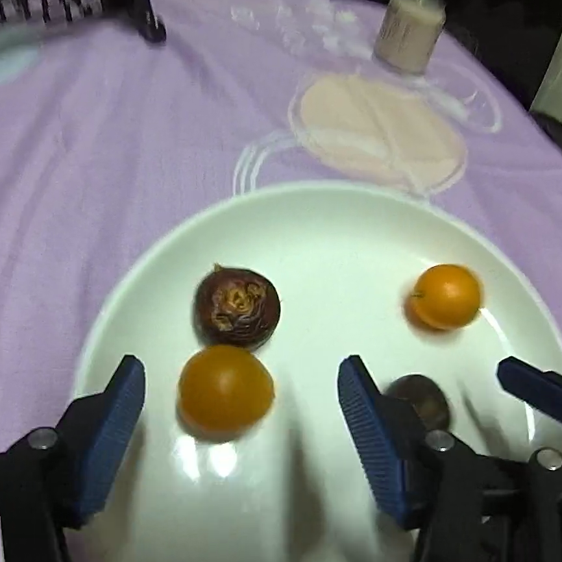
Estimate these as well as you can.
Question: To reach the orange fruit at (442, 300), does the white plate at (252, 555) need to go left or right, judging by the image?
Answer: right

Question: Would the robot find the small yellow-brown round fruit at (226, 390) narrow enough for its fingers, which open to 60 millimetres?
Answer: yes

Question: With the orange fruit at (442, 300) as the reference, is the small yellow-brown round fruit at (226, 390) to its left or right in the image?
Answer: left

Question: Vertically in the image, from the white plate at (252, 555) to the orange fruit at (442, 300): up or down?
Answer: up

